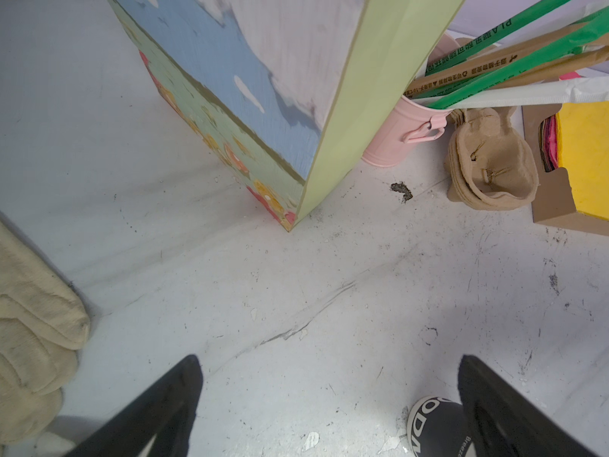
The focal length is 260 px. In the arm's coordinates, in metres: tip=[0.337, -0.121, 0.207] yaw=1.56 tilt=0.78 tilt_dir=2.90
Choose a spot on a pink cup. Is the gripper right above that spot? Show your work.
Pink cup: pixel (412, 119)
Spot straight below the gripper: (290, 329)
Gap right in the picture ~ 0.099 m
Gap up in the picture ~ 0.181 m
Picture right, in the arm's axes = (cos(yaw), sin(yaw)) = (cos(1.56), sin(1.56)) = (0.011, 1.000)
Picture up, in the arm's axes = (-sin(yaw), cos(yaw)) = (-1.000, 0.011)
Move = gap right * picture right + gap up * picture up = 0.099 * (0.011, 1.000) + 0.181 * (-1.000, 0.011) = (-0.180, 0.101) m
Goal = tip + move = (0.337, -0.121) + (-0.180, 0.101) = (0.157, -0.020) m
Distance to move = sqrt((-0.180)**2 + 0.101**2) = 0.206 m
Lined up (within 0.02 m)? 0.206 >= 0.02, so no
